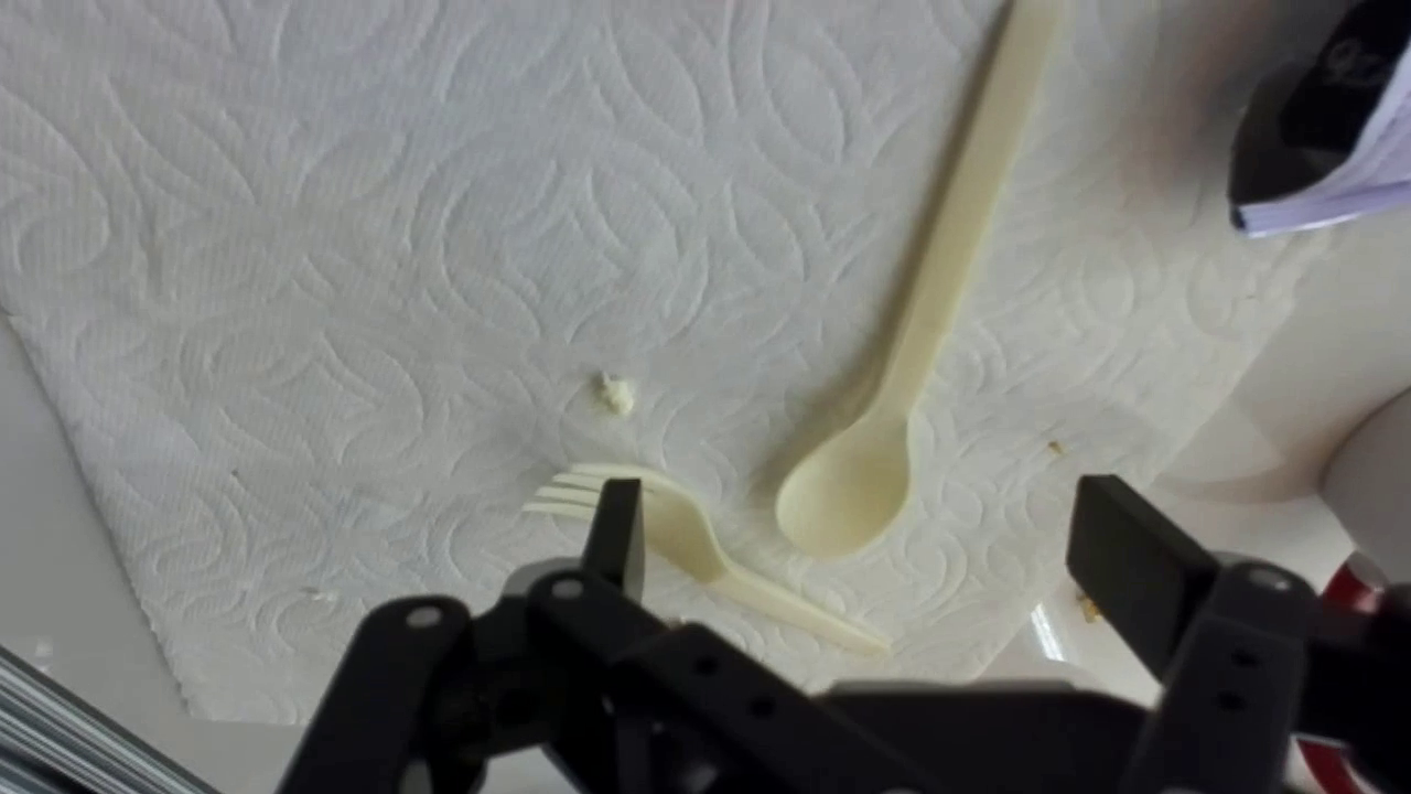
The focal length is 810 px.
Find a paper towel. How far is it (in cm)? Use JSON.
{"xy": [379, 211], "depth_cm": 15.8}
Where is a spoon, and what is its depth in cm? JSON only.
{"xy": [840, 500], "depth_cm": 22.9}
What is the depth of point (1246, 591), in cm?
11.1
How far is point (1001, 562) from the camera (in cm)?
26.2
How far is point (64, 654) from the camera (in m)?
0.257
